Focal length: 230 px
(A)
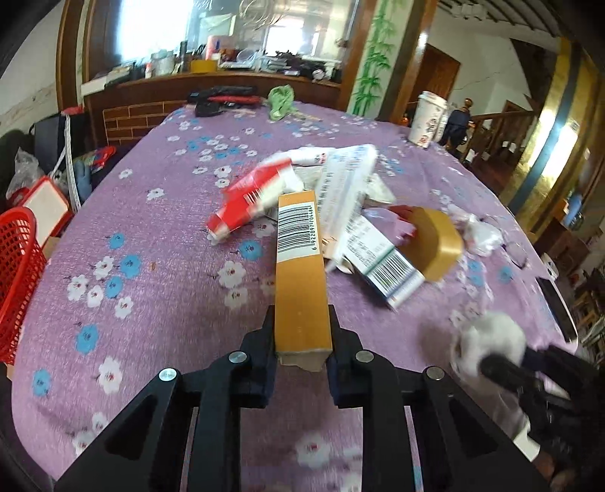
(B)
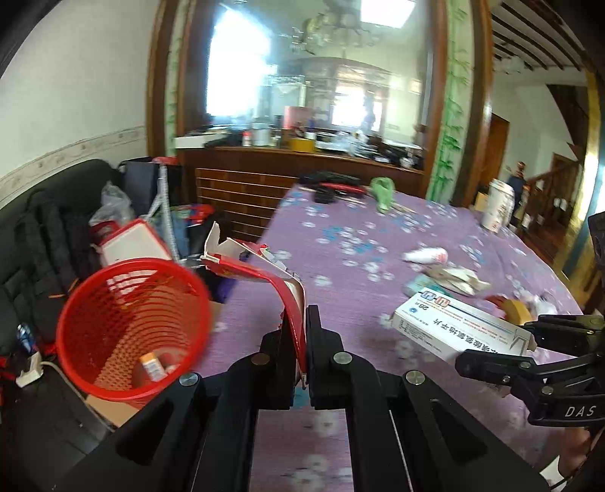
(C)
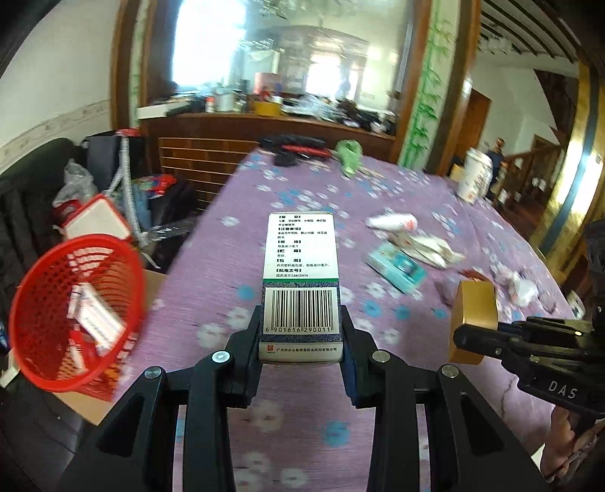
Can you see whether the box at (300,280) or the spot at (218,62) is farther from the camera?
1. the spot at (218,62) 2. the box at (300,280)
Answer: 1
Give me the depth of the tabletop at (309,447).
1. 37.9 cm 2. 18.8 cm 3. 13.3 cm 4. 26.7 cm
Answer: 3
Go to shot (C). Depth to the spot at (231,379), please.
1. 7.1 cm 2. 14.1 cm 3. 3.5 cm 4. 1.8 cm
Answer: 1
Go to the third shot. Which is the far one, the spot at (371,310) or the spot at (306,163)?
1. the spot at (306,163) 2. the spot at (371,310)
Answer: 1
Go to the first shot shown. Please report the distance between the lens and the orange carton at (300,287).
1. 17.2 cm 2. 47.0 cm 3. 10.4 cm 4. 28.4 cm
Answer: 3
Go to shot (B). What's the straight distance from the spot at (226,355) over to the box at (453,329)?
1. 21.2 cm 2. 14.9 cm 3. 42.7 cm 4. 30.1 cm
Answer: 1
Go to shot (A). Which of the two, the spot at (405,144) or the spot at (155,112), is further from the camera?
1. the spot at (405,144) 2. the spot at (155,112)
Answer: 2
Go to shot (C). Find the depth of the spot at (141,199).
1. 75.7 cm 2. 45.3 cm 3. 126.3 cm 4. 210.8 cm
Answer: 1
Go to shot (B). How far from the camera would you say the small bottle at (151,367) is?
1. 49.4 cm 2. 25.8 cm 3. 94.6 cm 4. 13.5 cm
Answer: 2
